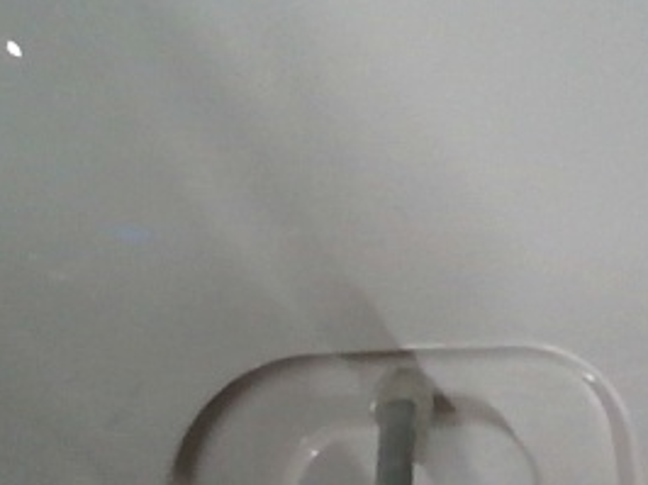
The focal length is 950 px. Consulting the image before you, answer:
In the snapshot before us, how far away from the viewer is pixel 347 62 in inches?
6.63

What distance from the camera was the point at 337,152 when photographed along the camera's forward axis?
17.0 centimetres

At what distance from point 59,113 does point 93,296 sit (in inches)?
1.20

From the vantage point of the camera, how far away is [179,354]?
6.76 inches

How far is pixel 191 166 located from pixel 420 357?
0.053 metres

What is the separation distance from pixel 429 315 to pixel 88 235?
0.200 ft

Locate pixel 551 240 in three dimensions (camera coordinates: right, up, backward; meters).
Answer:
(0.042, 0.001, -0.172)

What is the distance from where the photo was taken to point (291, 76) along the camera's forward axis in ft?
0.554

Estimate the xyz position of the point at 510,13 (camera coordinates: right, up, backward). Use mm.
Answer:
(33, 39, -167)

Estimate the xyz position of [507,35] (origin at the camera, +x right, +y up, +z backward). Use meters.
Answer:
(0.032, 0.036, -0.168)

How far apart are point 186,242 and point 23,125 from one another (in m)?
0.032

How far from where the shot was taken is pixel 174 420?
173 millimetres

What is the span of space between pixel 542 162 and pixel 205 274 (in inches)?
2.49

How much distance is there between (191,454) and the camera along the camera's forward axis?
174 millimetres

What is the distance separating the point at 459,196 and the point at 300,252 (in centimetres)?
3.0

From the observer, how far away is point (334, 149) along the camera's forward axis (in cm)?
17.0

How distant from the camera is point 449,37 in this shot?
16.8 centimetres

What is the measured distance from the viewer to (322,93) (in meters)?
0.169
